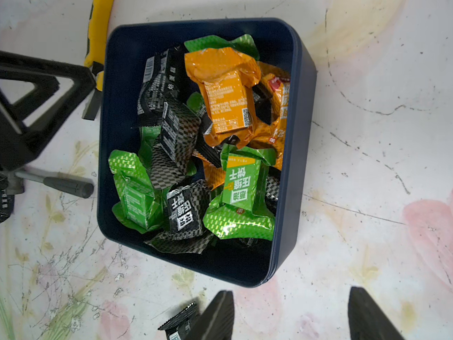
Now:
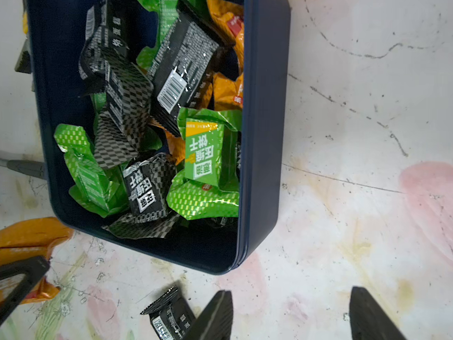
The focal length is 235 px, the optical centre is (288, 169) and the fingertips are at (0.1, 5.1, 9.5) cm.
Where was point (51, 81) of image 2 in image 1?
[113, 113]
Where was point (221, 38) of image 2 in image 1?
[262, 92]
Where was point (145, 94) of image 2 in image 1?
[195, 127]
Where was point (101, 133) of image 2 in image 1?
[154, 159]
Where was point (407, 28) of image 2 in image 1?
[409, 94]
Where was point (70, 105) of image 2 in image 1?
[123, 134]
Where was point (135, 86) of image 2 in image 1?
[188, 121]
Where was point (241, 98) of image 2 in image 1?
[275, 139]
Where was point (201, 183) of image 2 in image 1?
[235, 207]
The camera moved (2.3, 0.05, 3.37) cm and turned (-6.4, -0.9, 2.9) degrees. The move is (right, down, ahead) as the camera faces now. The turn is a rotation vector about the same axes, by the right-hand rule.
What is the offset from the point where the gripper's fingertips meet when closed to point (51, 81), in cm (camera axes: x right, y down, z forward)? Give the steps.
In image 1: (113, 113)
Lens distortion: small
Without the rotation = (113, 113) rotated by (6.4, 0.9, -2.9) degrees = (110, 94)
Disparity in x = 110 − 51 = 59 px
Pixels from centre = 110 − 288 = -178 px
Depth = (focal length × move right − pixels from centre × move ahead) / disparity = (235 × 2.3 − (-178) × 3.37) / 59 = (540.5 − (-599.86)) / 59 = 1140.36 / 59 = 19.3 cm
Right of the camera ≈ -19.5 cm
Down from the camera ≈ -6.8 cm
Offset = (right, down, depth) − fingertips = (-19.5, -6.8, 19.3) − (0.1, 5.1, 9.5) = (-19.6, -11.9, 9.8) cm
Would closing now pinch that exact spot? no
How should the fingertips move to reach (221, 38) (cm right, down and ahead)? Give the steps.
In image 1: (262, 92)
Lens distortion: small
Without the rotation = (262, 92) rotated by (6.4, 0.9, -2.9) degrees = (260, 63)
Disparity in x = 260 − 221 = 39 px
Pixels from centre = 260 − 288 = -28 px
Depth = (focal length × move right − pixels from centre × move ahead) / disparity = (235 × 2.3 − (-28) × 3.37) / 39 = (540.5 − (-94.36)) / 39 = 634.86 / 39 = 16.3 cm
Right of the camera ≈ -4.6 cm
Down from the camera ≈ -8.5 cm
Offset = (right, down, depth) − fingertips = (-4.6, -8.5, 16.3) − (0.1, 5.1, 9.5) = (-4.7, -13.6, 6.8) cm
Would closing now pinch that exact spot? no
